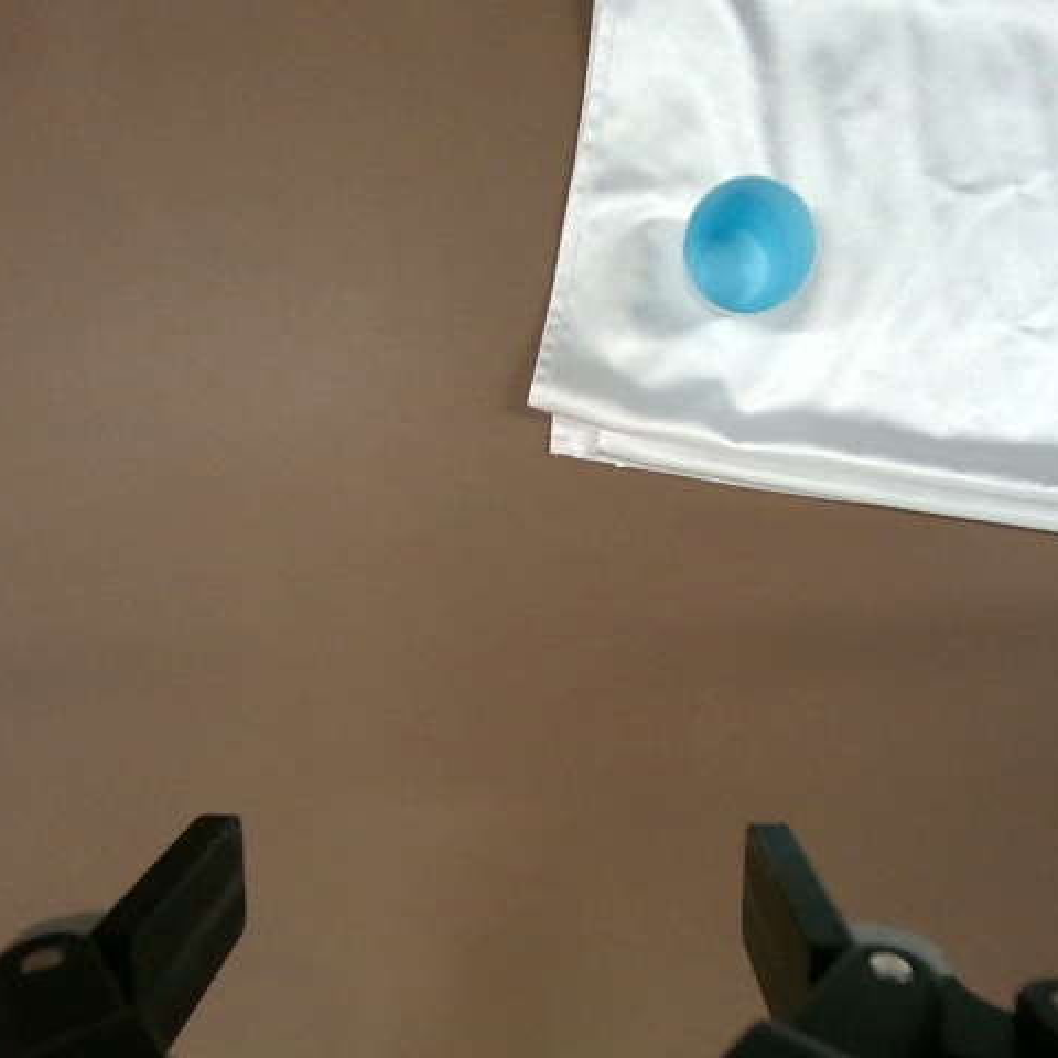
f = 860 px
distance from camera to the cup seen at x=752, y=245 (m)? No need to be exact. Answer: 0.53 metres
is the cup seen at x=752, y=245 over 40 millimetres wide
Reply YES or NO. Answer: YES
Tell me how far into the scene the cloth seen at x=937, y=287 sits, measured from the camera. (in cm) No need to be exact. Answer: 55 centimetres
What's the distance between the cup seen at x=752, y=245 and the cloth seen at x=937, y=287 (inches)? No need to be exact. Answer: 5 inches
